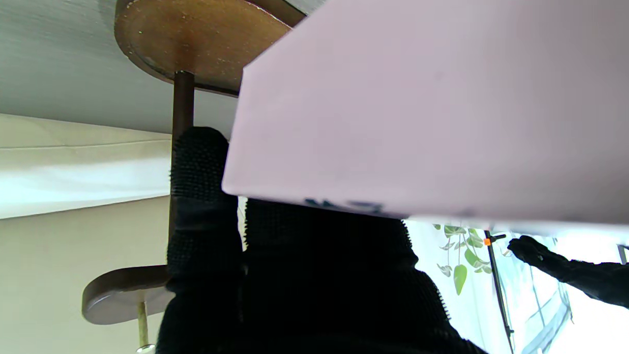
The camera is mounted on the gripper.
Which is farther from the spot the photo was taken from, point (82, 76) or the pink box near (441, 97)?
point (82, 76)

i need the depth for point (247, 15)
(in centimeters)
16.3 centimetres

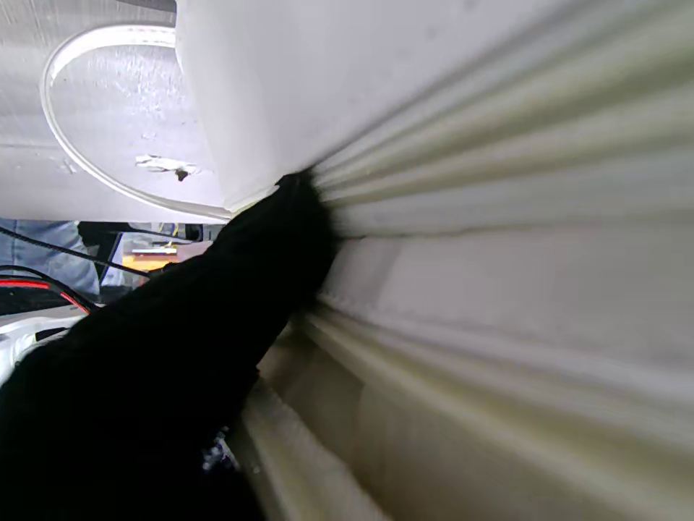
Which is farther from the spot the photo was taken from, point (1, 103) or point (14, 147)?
point (14, 147)

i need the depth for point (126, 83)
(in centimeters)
24.7 centimetres

